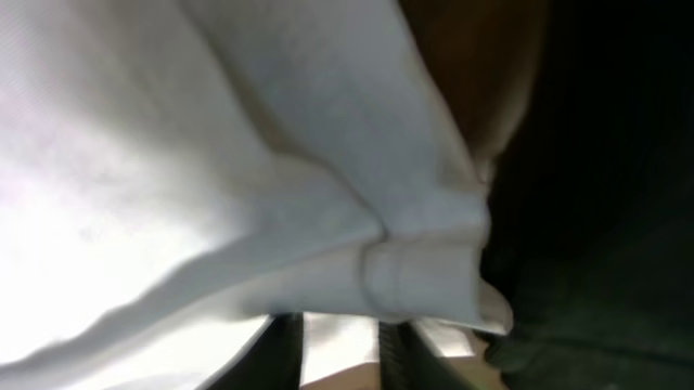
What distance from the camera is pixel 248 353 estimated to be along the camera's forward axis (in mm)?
63

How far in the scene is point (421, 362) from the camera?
0.198 ft

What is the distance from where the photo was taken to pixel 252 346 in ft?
0.214

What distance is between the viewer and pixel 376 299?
3.54 inches

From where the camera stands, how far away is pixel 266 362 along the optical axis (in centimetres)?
6.0
